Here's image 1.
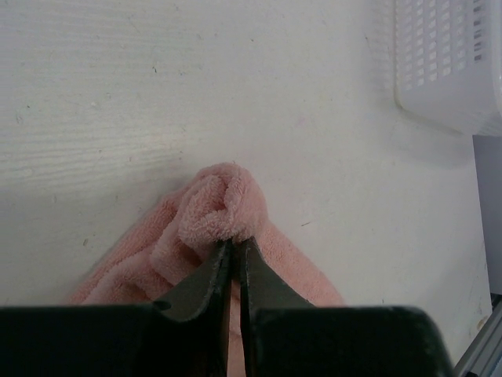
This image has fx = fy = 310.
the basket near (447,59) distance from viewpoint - 28 cm
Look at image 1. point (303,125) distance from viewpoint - 25 cm
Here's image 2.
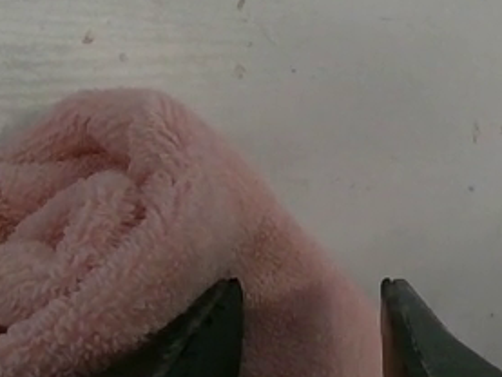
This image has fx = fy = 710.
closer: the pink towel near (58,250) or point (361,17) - the pink towel near (58,250)
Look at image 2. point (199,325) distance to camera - 12 cm
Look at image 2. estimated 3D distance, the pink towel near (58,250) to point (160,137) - 3 cm
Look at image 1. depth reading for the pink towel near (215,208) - 15 cm
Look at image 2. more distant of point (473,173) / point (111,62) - point (473,173)
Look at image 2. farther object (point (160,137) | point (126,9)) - point (126,9)
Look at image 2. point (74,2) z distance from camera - 17 cm
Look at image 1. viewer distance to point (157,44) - 18 cm
